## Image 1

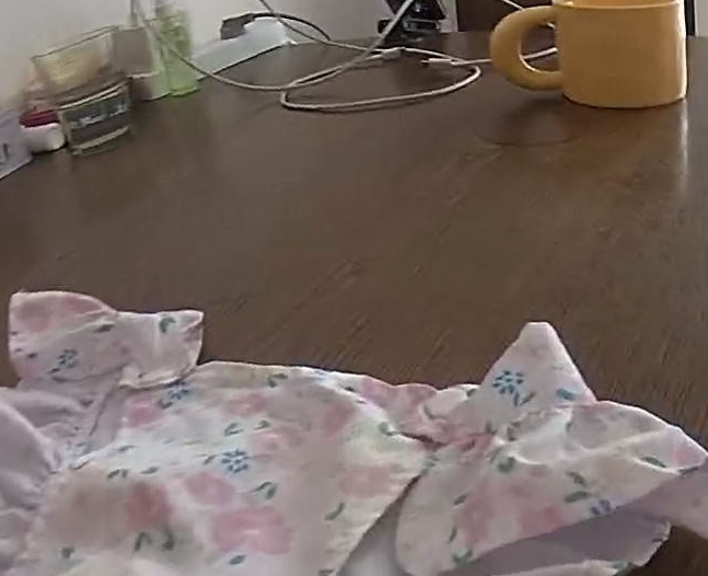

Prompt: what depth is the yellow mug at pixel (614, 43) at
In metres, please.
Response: 0.533 meters

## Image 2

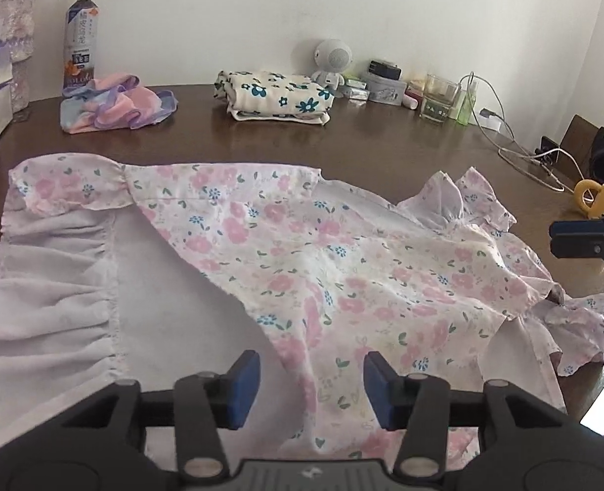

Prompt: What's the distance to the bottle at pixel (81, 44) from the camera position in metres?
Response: 0.483 meters

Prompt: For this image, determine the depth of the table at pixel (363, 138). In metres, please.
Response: 0.556 meters

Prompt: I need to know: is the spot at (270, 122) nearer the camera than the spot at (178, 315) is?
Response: nope

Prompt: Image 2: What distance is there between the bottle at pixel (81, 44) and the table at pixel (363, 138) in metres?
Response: 0.520 meters

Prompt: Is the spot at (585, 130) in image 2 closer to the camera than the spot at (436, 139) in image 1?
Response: nope

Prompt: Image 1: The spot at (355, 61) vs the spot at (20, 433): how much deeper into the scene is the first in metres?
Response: 0.533 meters

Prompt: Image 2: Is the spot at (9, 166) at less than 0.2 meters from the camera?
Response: nope

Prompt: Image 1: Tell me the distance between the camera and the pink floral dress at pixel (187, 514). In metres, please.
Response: 0.247 meters

